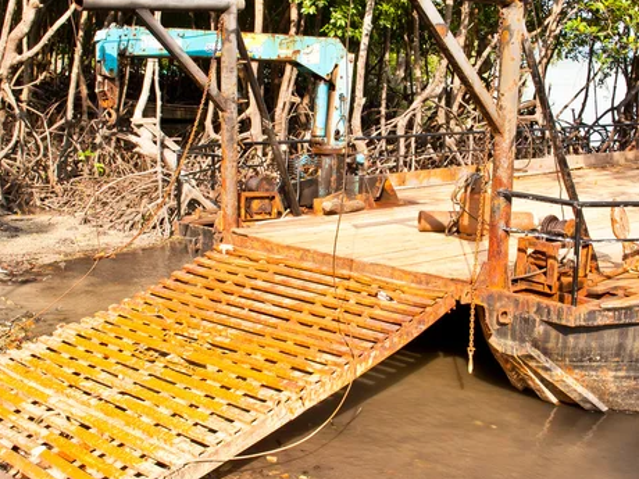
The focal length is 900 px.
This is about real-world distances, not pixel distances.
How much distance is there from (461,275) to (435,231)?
5.68 ft

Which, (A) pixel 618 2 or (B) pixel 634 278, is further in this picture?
(A) pixel 618 2

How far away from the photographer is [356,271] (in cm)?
685

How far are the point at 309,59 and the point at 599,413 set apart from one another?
4.32 metres

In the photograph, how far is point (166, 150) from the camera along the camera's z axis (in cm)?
1344

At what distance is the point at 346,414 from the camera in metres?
6.78

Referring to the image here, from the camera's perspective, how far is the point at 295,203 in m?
9.03

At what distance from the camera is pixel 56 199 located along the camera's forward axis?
14081mm

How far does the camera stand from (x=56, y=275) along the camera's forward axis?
34.1ft

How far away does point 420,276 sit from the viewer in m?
6.51

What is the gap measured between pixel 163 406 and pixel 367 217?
4011 mm

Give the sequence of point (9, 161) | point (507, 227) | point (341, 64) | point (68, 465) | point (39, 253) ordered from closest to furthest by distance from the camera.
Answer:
1. point (68, 465)
2. point (507, 227)
3. point (341, 64)
4. point (39, 253)
5. point (9, 161)

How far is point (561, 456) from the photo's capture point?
6.18m

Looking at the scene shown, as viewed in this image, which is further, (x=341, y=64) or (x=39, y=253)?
(x=39, y=253)

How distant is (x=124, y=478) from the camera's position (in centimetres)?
480

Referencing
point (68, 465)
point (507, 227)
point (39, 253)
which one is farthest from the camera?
point (39, 253)

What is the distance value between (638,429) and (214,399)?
3.19 metres

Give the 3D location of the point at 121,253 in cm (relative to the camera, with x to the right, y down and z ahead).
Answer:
(-259, 18, 1177)

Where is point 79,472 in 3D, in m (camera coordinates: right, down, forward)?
(-1.31, 1.27, 4.91)

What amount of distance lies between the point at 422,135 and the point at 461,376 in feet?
14.1

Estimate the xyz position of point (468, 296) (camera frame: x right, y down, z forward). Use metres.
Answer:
(1.04, 0.40, 6.24)

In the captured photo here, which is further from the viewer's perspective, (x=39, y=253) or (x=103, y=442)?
(x=39, y=253)

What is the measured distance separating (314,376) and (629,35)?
1231 cm
